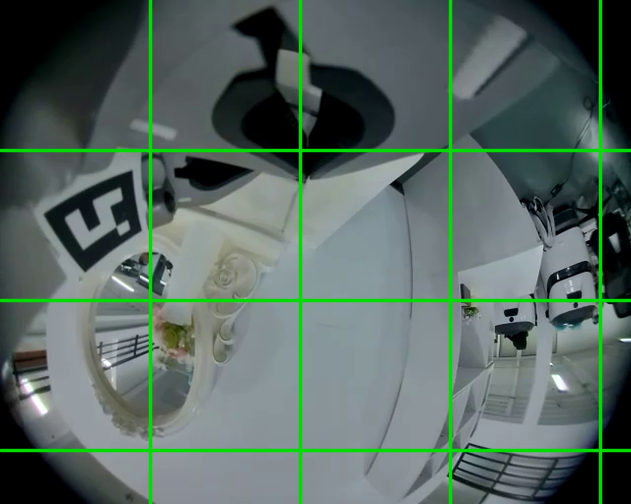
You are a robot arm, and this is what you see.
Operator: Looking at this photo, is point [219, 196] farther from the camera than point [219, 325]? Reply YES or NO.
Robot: NO.
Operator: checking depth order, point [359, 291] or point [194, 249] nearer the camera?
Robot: point [194, 249]
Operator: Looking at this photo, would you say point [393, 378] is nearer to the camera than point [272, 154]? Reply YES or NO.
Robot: NO.
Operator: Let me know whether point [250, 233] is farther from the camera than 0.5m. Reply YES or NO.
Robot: NO.
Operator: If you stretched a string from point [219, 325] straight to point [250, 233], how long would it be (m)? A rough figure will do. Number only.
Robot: 0.26
